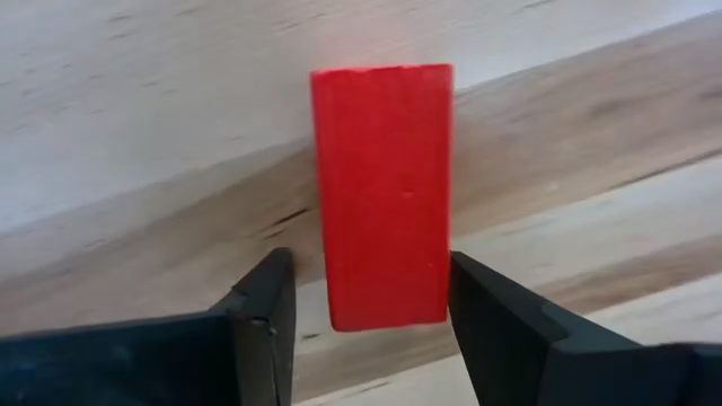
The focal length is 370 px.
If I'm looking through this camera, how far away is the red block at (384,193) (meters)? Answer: 0.083 meters
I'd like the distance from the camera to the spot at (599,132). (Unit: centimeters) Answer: 11.1 centimeters
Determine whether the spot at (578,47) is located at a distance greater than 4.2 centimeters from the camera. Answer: yes
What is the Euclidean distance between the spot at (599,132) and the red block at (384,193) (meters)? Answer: 0.076 meters
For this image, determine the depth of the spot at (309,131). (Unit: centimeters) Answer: 10.3 centimeters
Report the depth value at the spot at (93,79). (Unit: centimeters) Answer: 9.3 centimeters
